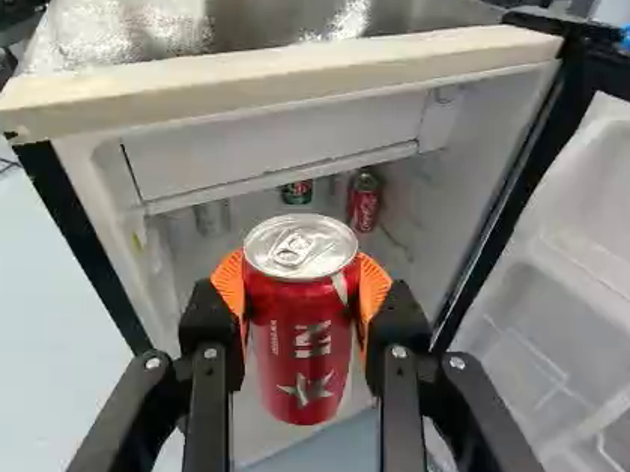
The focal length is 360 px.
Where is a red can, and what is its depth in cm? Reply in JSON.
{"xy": [299, 268], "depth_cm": 15.9}
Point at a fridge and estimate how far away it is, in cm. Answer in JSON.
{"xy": [575, 223], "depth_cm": 34.9}
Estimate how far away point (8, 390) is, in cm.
83.9
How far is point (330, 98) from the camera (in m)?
0.266
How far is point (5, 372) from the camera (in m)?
0.871
